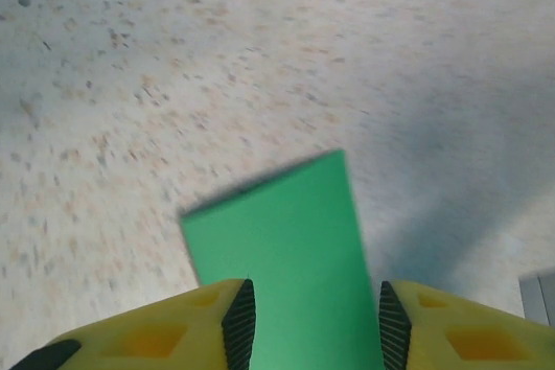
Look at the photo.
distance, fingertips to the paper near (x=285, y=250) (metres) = 0.11
